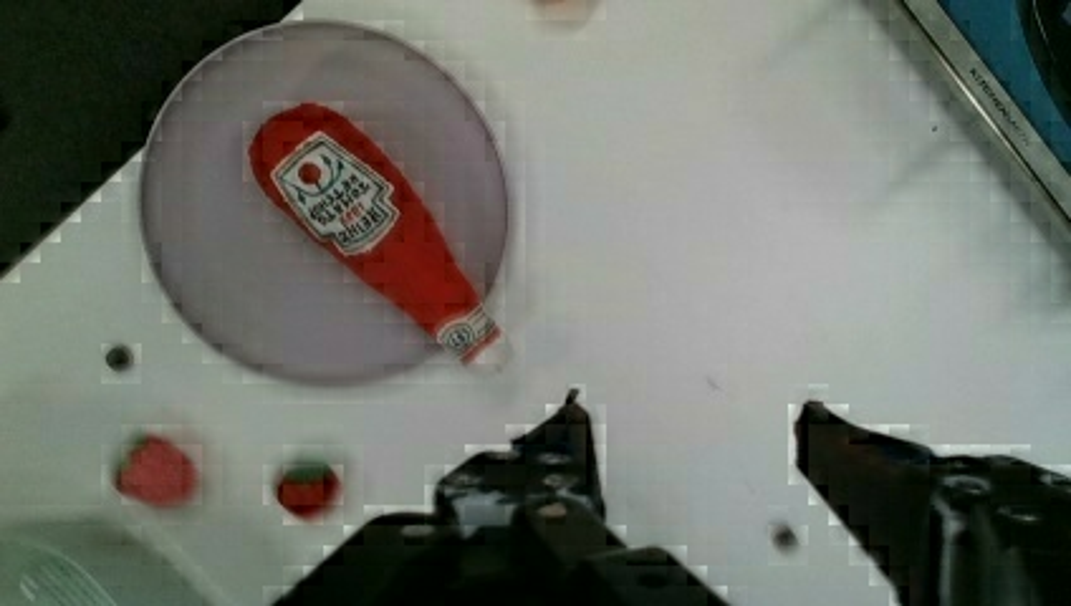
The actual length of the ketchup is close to 8 in.
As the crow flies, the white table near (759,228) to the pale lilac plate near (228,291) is 14 in.
